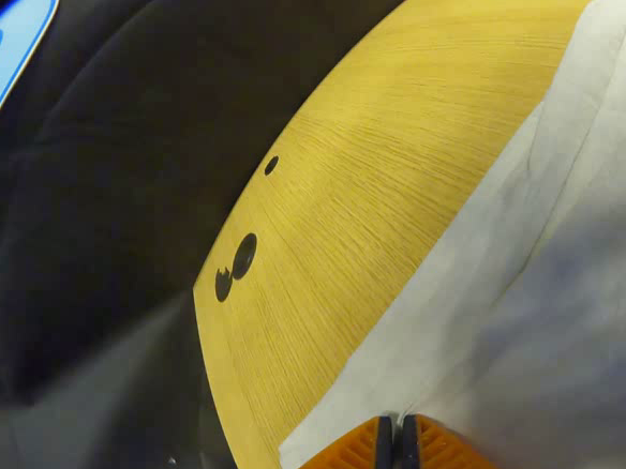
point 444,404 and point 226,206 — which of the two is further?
point 226,206

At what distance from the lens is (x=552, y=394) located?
0.08 metres

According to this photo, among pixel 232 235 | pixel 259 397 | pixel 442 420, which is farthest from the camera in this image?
pixel 232 235

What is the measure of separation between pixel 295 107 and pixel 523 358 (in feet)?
1.38

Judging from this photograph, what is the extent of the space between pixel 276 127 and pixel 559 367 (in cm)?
42.8

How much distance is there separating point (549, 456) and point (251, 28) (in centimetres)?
46.7

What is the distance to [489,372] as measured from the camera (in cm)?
10.7

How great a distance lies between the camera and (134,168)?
1.163 feet

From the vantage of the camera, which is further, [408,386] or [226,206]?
[226,206]

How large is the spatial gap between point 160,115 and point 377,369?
0.36 metres

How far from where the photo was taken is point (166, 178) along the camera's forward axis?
0.39 m

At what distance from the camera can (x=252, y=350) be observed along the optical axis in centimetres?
27.3

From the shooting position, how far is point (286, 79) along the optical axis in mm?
393

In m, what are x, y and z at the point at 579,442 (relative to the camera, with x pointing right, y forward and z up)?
(0.082, 0.066, -0.077)

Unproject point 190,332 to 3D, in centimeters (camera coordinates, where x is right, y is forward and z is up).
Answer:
(-20.6, 51.1, -16.9)

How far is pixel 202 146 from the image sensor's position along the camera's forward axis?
1.282ft

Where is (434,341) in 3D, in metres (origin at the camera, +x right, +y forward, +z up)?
(0.051, 0.133, -0.052)

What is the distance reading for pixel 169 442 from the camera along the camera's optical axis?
443 millimetres

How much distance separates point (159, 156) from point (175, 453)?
0.52 meters

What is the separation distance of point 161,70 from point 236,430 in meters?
0.41

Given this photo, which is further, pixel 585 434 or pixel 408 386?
pixel 408 386

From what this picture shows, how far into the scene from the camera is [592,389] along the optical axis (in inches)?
2.85

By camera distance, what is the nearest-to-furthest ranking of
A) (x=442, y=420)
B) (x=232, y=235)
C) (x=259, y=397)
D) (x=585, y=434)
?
(x=585, y=434) → (x=442, y=420) → (x=259, y=397) → (x=232, y=235)
